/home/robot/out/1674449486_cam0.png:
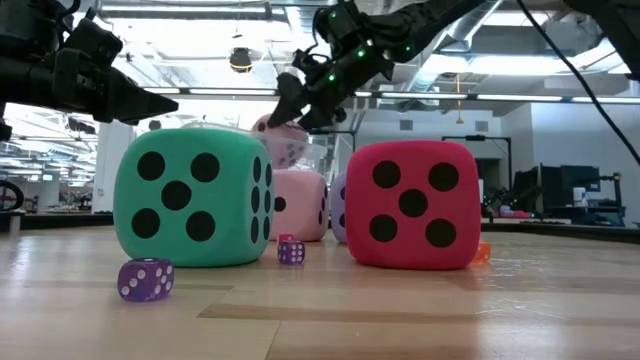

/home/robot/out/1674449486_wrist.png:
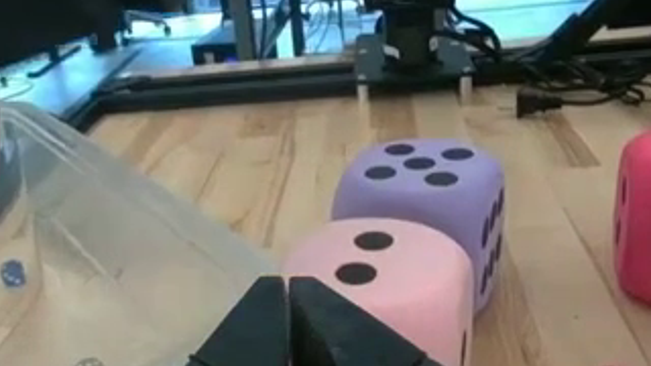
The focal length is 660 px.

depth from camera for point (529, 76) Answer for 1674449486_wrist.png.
The camera is 72.1 centimeters from point (529, 76).

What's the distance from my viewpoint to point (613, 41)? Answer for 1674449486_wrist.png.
Somewhere near 75.8 centimeters.

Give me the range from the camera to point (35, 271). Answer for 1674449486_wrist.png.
Point (35, 271) sits about 45.2 centimeters away.

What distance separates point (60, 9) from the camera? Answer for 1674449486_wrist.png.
That's 22.5 centimeters.

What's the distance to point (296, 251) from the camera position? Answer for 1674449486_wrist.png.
Around 29.6 centimeters.

